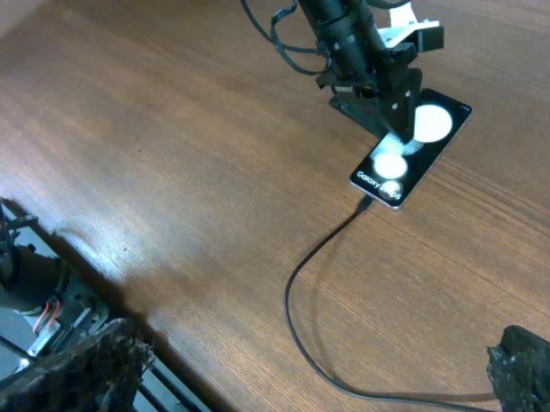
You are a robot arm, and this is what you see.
Given the gripper's current pointing direction, how far ahead of the fingertips is the phone at (387,175)? No need to be exact.
=> Around 34 cm.
quick check: the phone at (387,175) left or right of the tool tip
=> Right.
